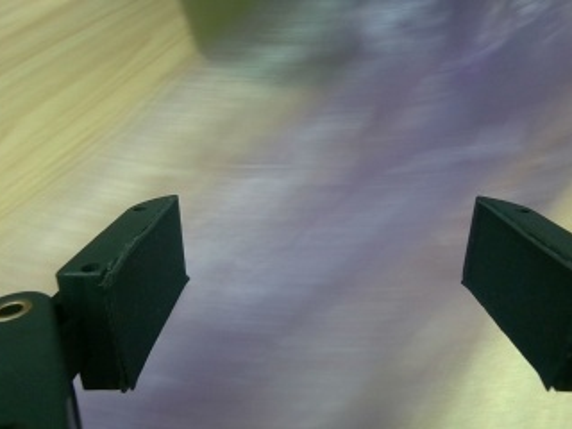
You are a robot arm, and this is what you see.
How far away does the blurred bag located at (345,179) sit from the point where this was shot? No need to be exact.
19 cm
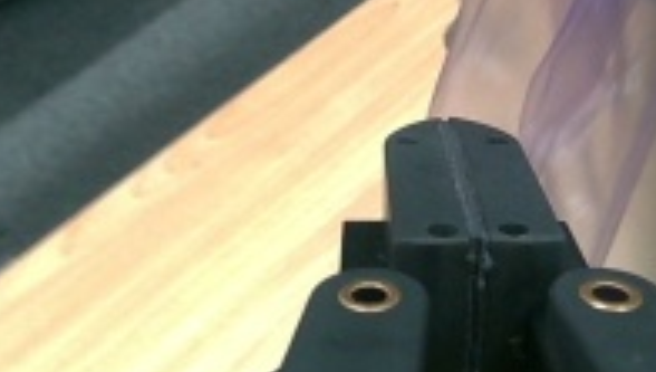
How far away does the point at (222,289) sit from the point where this was shot? No need to be exact.
31 cm
